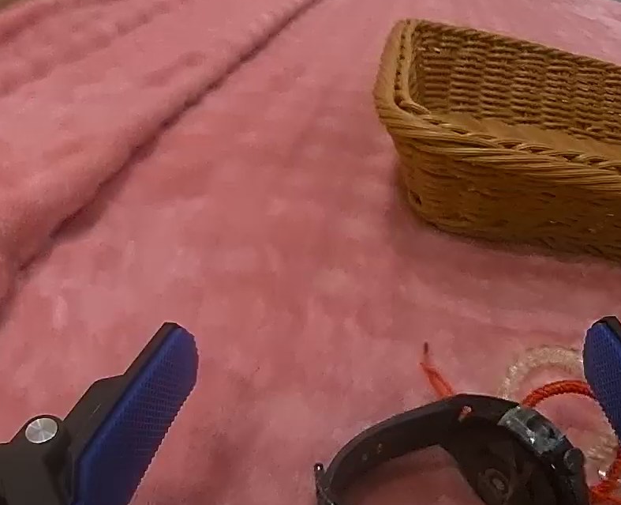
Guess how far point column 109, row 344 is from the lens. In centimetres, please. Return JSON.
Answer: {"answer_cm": 16}
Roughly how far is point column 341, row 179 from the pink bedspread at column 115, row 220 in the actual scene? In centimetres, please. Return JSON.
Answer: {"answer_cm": 11}
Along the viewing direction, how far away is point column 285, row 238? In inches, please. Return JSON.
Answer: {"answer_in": 8}
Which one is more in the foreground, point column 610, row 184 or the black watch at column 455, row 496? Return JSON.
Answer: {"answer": "black watch at column 455, row 496"}
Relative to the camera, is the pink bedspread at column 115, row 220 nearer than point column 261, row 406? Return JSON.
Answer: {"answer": false}
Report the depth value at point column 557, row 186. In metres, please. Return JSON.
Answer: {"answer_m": 0.17}
